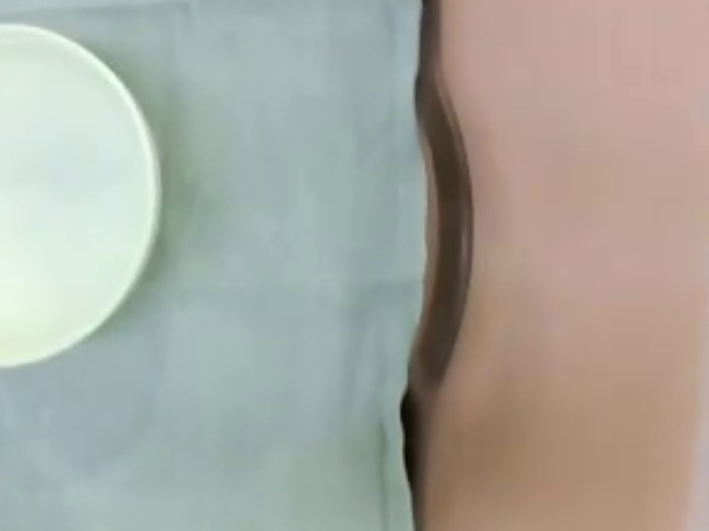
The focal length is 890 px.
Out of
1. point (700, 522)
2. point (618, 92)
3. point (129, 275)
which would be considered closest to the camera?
point (129, 275)

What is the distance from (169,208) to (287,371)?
7.4 cm

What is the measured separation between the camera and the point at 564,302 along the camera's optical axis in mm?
330

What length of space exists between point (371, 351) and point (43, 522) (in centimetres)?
14.8

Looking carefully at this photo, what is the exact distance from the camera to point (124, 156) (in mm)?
315

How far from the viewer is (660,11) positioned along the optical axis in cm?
32.4

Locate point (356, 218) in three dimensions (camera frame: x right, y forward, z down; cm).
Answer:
(0.1, 32.2, -1.7)

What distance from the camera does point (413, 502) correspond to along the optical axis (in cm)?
31.6

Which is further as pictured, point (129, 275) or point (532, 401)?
point (532, 401)

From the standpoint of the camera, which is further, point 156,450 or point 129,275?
point 156,450

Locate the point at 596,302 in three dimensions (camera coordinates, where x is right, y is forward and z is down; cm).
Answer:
(9.1, 33.0, 1.3)

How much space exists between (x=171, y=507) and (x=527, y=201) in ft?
0.584

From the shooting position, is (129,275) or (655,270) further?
(655,270)

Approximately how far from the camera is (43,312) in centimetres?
30.1

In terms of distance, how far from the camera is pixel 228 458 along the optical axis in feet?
1.093

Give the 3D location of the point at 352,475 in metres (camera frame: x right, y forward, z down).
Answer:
(-0.001, 0.323, 0.077)

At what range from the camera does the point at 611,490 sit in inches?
13.08

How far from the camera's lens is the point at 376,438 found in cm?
31.9

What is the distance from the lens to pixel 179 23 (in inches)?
12.82

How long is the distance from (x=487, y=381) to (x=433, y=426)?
2.6cm

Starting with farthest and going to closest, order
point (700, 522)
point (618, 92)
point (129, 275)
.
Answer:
point (700, 522)
point (618, 92)
point (129, 275)

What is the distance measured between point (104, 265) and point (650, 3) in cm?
22.6

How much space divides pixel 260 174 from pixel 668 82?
0.517 ft
